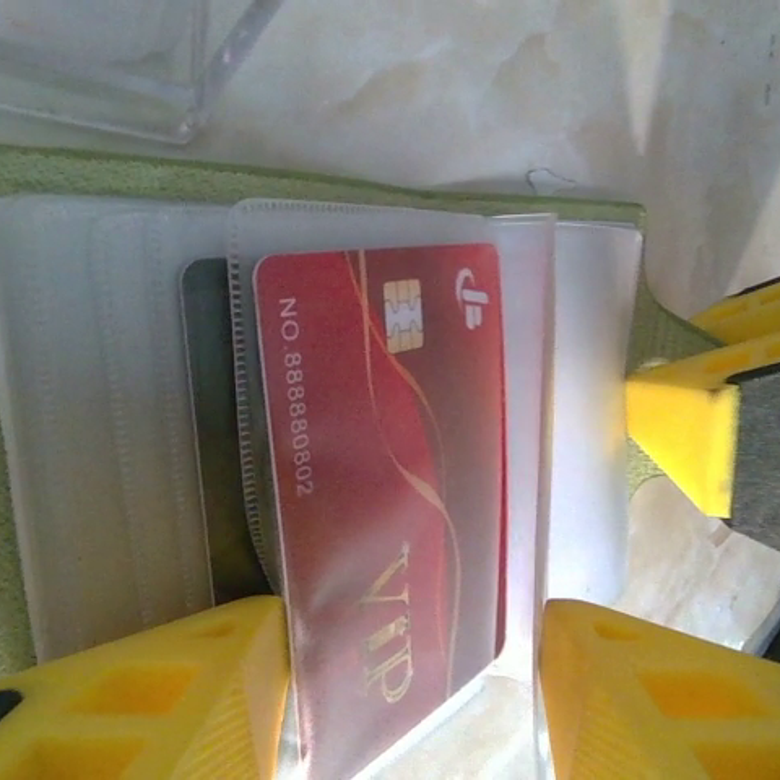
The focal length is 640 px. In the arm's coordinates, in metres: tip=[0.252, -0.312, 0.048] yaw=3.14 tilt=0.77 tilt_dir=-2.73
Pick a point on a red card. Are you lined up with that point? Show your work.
Red card: at (389, 488)
Where the gripper would land if lowered vertically: (387, 611)
Offset right in the picture ≈ 0.000 m
Offset up in the picture ≈ 0.020 m
Picture right, in the arm's axes = (cos(yaw), sin(yaw)) = (cos(3.14), sin(3.14)) = (-1.000, 0.002)
Picture up, in the arm's axes = (-sin(yaw), cos(yaw)) = (-0.002, -1.000)
Move = offset right * picture right + offset up * picture up = 0.000 * (-1.000, 0.002) + 0.020 * (-0.002, -1.000) = (0.000, -0.020) m
Target = tip + move = (0.252, -0.312) + (0.000, -0.020) = (0.252, -0.332) m
Length of the move = sqrt(0.000^2 + (-0.020)^2) = 0.02000 m
Lined up (within 0.02 m)? 0.02000 >= 0.02, so no
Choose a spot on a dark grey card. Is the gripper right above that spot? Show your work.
Dark grey card: at (213, 405)
Where the gripper would land if lowered vertically: (387, 611)
Offset right in the picture ≈ -0.022 m
Offset up in the picture ≈ 0.034 m
Picture right, in the arm's axes = (cos(yaw), sin(yaw)) = (cos(3.14), sin(3.14)) = (-1.000, 0.002)
Picture up, in the arm's axes = (-sin(yaw), cos(yaw)) = (-0.002, -1.000)
Move = offset right * picture right + offset up * picture up = -0.022 * (-1.000, 0.002) + 0.034 * (-0.002, -1.000) = (0.022, -0.034) m
Target = tip + move = (0.252, -0.312) + (0.022, -0.034) = (0.274, -0.346) m
Length of the move = sqrt(0.022^2 + (-0.034)^2) = 0.040 m
Lined up (within 0.02 m)? 0.040 >= 0.02, so no
